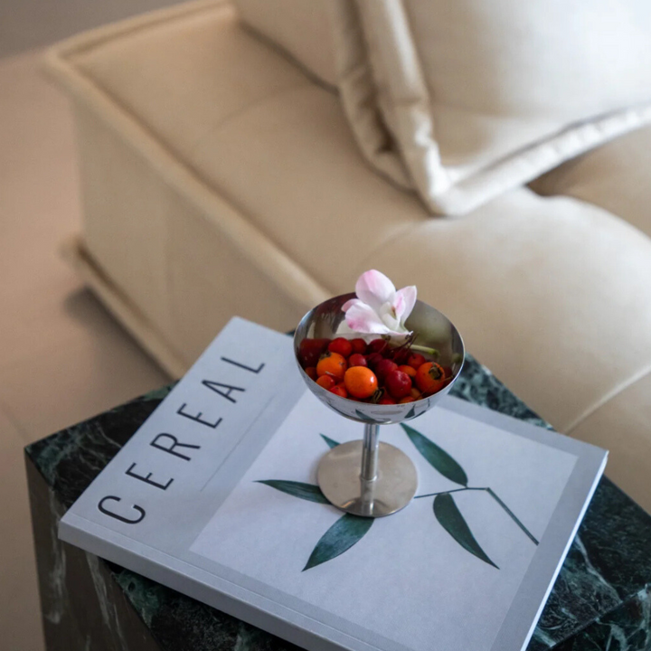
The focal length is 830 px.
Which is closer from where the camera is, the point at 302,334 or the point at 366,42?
the point at 302,334

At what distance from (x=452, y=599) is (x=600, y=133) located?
0.75 m

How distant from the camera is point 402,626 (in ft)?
1.75

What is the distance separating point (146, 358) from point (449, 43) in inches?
29.0

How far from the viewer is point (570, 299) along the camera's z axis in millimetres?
874

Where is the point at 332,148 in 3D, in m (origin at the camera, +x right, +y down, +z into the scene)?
(0.01, -0.22, 1.05)

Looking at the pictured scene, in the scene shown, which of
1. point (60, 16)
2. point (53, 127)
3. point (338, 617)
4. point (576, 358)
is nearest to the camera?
point (338, 617)

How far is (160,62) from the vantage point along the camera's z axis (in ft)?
3.92

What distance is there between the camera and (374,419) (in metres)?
0.53

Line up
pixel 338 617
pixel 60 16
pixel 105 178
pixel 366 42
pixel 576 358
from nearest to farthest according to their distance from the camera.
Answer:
pixel 338 617 < pixel 576 358 < pixel 366 42 < pixel 105 178 < pixel 60 16

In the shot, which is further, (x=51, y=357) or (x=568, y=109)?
(x=51, y=357)

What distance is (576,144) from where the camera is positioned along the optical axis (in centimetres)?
107

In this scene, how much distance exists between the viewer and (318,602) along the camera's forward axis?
1.78 ft

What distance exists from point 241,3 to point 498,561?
933 mm

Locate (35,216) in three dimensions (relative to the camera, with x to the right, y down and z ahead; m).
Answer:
(-0.58, -0.22, 1.65)

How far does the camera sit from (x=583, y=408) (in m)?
0.80

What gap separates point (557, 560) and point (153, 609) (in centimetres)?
28

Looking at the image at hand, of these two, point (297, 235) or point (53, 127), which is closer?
point (297, 235)

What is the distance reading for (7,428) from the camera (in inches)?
49.7

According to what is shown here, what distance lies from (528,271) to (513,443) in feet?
0.95

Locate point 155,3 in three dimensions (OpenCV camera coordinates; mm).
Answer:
(-486, -919, 2363)

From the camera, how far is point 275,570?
561 millimetres

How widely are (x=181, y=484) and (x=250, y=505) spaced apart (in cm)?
6
